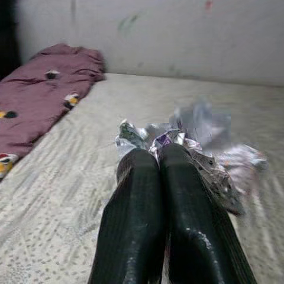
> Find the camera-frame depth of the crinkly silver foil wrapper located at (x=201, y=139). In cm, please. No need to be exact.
about 13 centimeters
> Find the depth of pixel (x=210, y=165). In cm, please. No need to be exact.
about 12 centimeters
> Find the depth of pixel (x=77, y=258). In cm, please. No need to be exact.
about 48 centimeters
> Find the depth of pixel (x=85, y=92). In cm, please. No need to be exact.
about 115 centimeters
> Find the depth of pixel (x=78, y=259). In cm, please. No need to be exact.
about 48 centimeters
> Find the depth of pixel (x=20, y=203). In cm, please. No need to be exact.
about 59 centimeters
